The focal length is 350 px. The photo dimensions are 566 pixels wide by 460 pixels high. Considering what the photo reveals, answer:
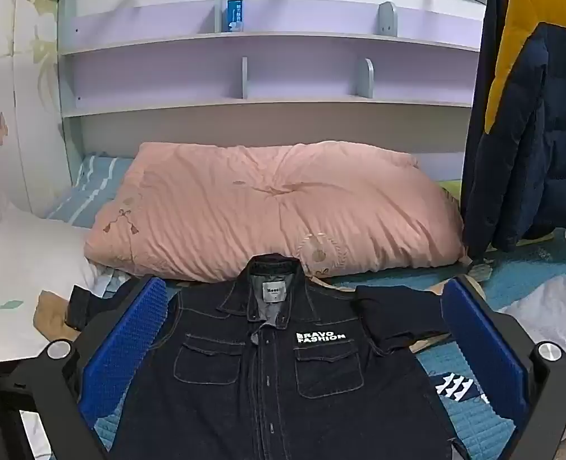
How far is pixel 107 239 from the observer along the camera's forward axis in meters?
0.768

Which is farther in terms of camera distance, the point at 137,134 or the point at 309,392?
the point at 137,134

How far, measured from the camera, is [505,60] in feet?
1.800

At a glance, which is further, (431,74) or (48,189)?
(431,74)

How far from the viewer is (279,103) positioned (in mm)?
1222

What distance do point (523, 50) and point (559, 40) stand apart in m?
0.161

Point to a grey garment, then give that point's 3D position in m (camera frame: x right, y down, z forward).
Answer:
[556, 318], at (0.578, 0.218, 0.555)

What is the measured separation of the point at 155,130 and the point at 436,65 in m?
1.186

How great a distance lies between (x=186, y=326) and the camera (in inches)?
27.28

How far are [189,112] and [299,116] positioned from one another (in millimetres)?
424

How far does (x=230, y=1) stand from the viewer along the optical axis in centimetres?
102.4

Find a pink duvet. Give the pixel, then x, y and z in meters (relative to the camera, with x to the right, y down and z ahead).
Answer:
[270,206], at (-0.029, -0.057, 0.842)

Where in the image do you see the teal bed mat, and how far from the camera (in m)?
[466, 414], 0.483 m

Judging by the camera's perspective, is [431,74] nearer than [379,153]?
No

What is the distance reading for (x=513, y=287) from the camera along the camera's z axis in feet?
2.531

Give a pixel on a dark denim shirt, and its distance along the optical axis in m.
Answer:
[270,404], 0.529 m

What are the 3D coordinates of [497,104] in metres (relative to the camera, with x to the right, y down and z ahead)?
(0.452, -0.253, 0.591)

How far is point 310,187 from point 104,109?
863 mm

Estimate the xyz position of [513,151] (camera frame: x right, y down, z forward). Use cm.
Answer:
(48.7, -15.1, 59.9)

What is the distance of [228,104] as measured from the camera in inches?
47.82

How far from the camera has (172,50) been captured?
3.652ft
